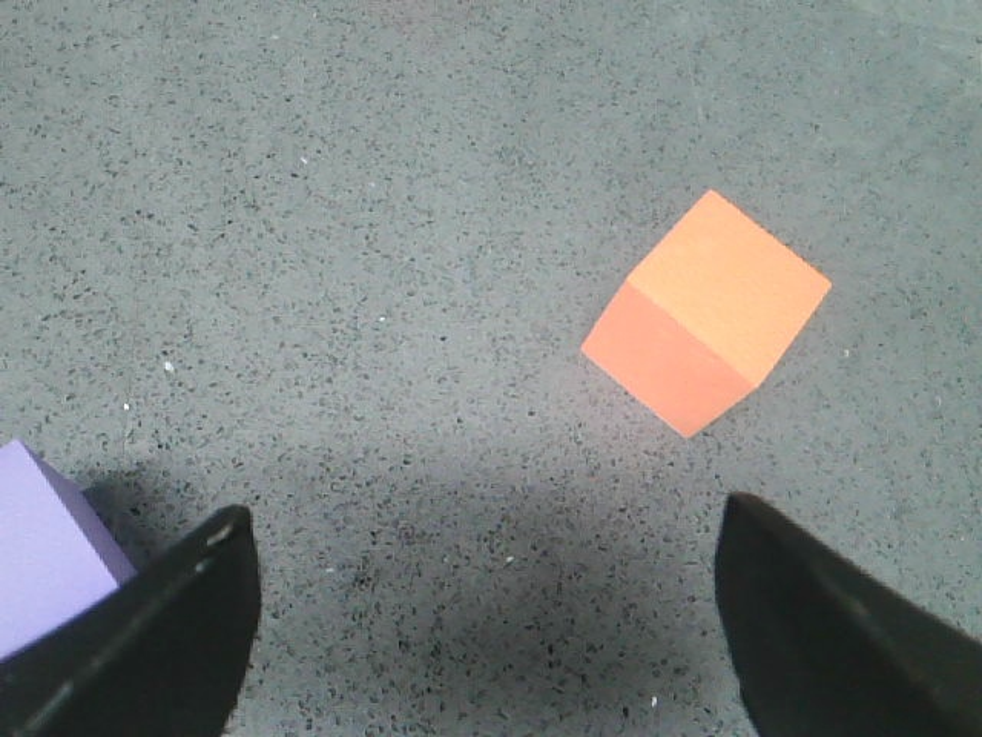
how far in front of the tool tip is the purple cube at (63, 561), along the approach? That'd be 7.2cm.
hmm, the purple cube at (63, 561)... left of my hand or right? Left, no doubt.
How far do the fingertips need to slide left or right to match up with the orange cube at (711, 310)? Best guess: 7.8cm right.
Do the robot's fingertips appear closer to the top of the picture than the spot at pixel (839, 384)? No.
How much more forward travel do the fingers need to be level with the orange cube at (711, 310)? 16.6cm more.
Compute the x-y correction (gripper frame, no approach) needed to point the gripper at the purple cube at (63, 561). It's 11.6cm left and 5.3cm down.
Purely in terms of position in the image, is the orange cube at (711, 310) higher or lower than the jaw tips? The orange cube at (711, 310) is higher in the image.
